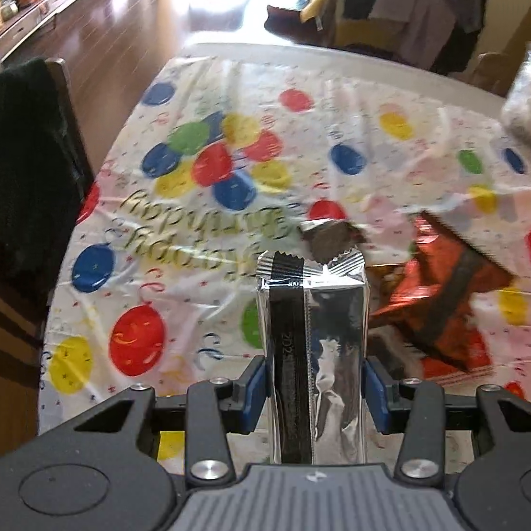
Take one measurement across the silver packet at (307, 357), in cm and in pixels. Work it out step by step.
Actual size: about 4.0 cm
Endpoints: (266, 358), (364, 356)
Size in pixels = sqrt((364 - 266)^2 + (358 - 356)^2) = 98 px
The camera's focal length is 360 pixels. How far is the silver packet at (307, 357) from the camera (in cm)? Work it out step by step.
Distance from the camera = focal length * actual size / size in pixels = 360 * 4.0 / 98 = 14.7 cm
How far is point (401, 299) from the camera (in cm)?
23.2
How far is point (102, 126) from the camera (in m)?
1.389
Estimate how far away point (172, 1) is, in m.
2.186
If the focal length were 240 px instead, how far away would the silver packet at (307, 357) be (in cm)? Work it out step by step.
Distance from the camera = focal length * actual size / size in pixels = 240 * 4.0 / 98 = 9.8 cm
